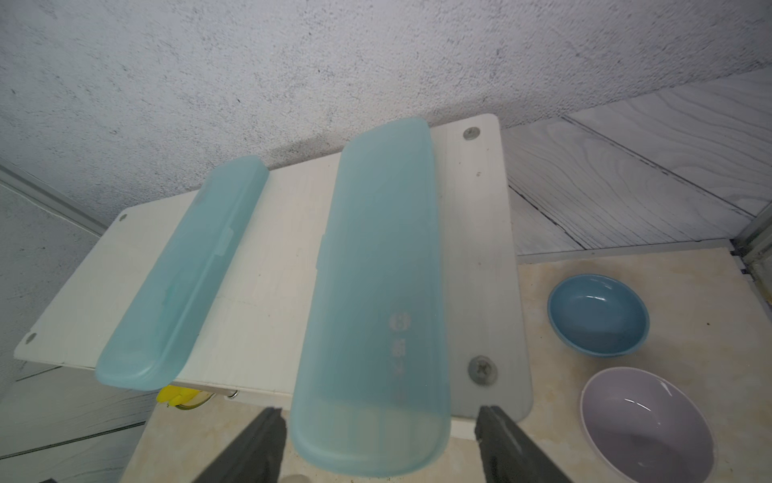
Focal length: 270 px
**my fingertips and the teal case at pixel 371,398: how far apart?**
roughly 2.2 cm

